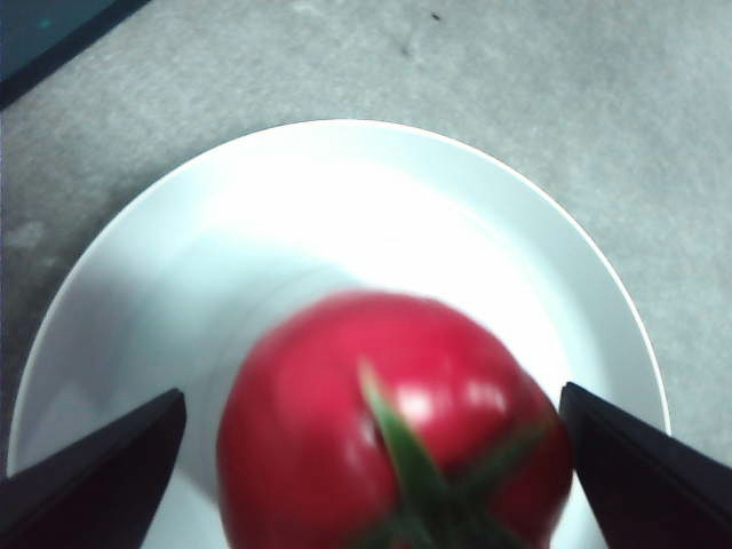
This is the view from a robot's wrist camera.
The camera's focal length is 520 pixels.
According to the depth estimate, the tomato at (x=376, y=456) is 91 millimetres from the camera.
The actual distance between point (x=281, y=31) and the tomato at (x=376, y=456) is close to 166 millimetres.
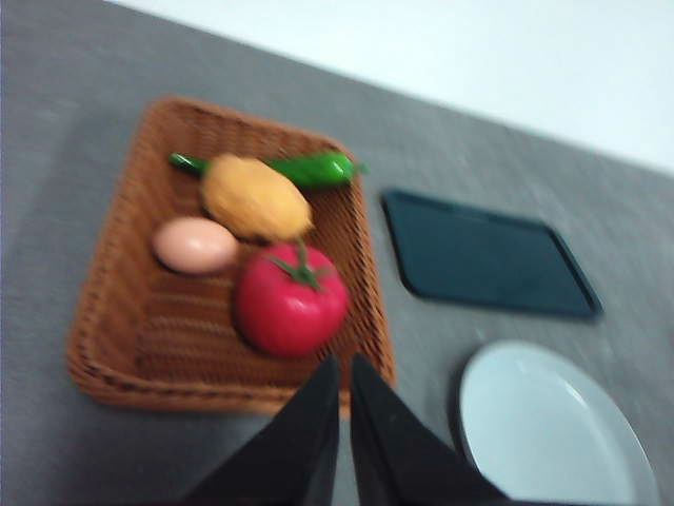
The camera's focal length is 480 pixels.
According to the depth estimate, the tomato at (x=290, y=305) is 307 millimetres from the camera.
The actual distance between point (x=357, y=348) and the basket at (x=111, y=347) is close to 161 millimetres.
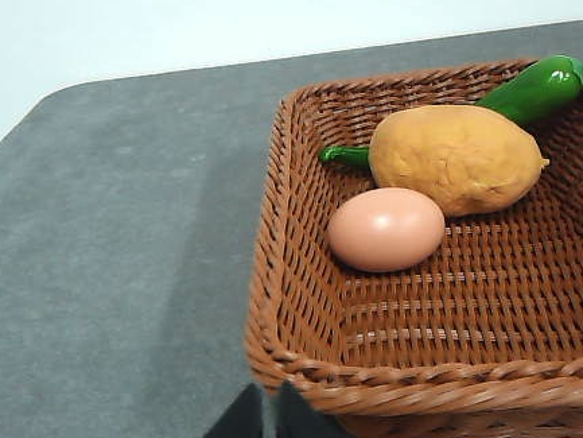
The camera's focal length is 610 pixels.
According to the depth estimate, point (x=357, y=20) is 706 millimetres from the camera.
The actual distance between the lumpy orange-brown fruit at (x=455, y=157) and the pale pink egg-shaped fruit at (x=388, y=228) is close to 58 millimetres.
